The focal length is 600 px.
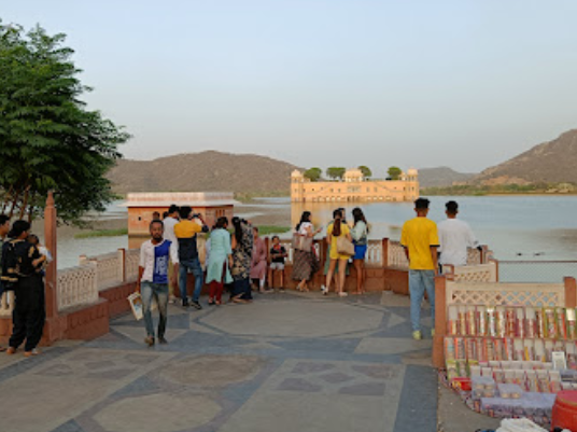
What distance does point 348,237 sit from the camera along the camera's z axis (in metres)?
11.9

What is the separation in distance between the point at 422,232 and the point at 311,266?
187 inches

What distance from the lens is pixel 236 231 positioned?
11684mm

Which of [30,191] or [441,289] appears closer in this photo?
[441,289]

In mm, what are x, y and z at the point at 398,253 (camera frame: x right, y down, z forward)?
(2329, 792, 12729)

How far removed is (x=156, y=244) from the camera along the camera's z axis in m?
7.96

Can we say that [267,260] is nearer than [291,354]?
No

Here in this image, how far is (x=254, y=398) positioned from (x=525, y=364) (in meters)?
2.67

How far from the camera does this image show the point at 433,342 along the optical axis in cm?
761

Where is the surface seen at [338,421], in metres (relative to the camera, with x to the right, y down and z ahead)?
(0.43, 1.78, 5.27)

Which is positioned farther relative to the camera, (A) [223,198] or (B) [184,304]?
(A) [223,198]

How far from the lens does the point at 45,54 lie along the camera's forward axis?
1704cm

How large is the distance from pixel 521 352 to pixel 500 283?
807mm

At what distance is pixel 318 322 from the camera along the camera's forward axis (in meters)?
9.67

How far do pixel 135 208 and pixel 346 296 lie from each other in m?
38.6

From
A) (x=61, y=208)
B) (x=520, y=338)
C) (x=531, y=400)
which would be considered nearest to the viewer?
(x=531, y=400)

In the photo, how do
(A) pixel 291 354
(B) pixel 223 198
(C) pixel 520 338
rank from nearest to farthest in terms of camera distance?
(C) pixel 520 338 < (A) pixel 291 354 < (B) pixel 223 198

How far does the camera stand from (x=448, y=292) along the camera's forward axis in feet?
22.5

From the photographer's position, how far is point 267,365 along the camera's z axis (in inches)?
280

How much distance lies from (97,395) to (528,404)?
158 inches

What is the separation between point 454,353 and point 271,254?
7063 millimetres

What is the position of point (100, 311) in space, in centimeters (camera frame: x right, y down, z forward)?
(-283, 144, 906)

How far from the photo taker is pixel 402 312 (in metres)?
10.5
